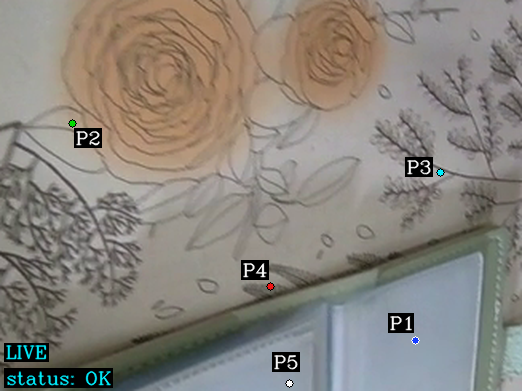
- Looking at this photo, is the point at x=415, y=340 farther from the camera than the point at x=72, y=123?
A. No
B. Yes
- B
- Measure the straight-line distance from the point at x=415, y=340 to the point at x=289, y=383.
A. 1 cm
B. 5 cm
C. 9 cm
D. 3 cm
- B
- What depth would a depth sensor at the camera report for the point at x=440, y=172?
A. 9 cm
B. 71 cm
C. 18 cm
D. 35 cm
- C
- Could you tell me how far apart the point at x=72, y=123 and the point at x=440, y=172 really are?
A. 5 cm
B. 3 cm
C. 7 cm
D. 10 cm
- D
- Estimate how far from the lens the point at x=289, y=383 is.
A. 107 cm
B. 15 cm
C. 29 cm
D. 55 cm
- B
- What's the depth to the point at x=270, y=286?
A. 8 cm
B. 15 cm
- B
